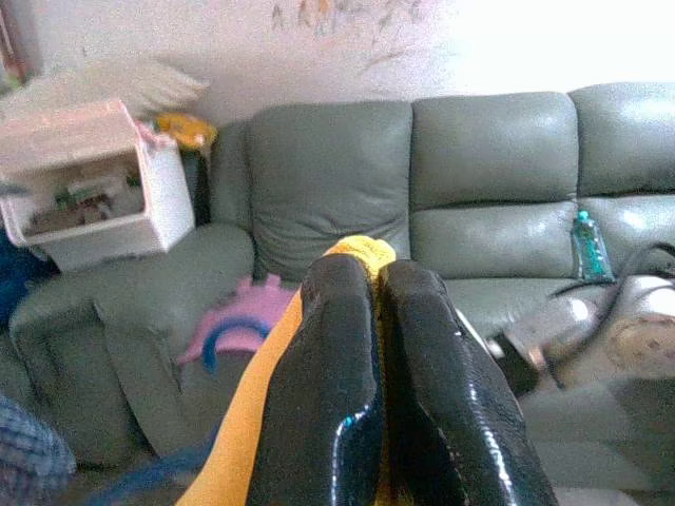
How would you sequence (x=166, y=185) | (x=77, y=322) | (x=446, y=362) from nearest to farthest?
(x=446, y=362) → (x=77, y=322) → (x=166, y=185)

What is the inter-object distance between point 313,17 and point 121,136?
69.1 cm

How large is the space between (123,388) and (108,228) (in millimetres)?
378

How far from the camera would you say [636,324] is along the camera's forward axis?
0.27 meters

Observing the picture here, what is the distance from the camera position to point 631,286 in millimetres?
289

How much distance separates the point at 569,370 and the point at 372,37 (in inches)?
49.20

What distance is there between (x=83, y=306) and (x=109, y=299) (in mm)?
59

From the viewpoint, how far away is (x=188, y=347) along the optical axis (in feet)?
2.99

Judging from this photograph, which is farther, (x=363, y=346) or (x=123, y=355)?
(x=123, y=355)

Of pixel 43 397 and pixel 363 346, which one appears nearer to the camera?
pixel 363 346

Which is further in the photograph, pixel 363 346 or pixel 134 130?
pixel 134 130

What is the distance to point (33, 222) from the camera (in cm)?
101.0

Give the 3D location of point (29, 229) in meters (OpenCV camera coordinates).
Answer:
(-0.737, -0.047, 0.999)

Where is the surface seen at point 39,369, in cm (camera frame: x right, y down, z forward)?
(-67.7, 27.1, 94.9)

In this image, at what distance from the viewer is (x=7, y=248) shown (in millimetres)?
988

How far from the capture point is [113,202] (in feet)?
3.54

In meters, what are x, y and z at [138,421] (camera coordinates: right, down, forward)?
(-0.479, 0.407, 1.000)

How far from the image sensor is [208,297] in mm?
1027

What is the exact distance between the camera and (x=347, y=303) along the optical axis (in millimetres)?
72

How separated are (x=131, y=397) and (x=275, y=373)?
1.08m

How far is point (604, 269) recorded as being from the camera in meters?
1.18

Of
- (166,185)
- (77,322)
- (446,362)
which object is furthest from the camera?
(166,185)

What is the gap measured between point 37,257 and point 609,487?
1453mm
